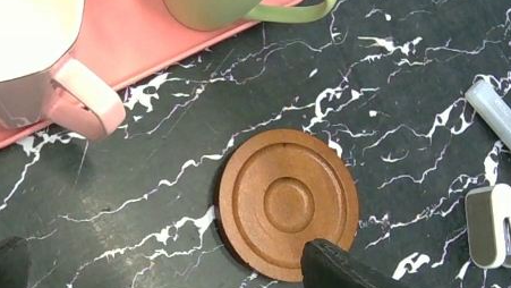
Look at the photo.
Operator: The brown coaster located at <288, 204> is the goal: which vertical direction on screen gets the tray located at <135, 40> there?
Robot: Down.
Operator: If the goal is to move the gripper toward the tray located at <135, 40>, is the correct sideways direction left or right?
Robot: Left.
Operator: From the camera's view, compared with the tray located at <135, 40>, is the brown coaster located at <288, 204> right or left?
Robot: Right.
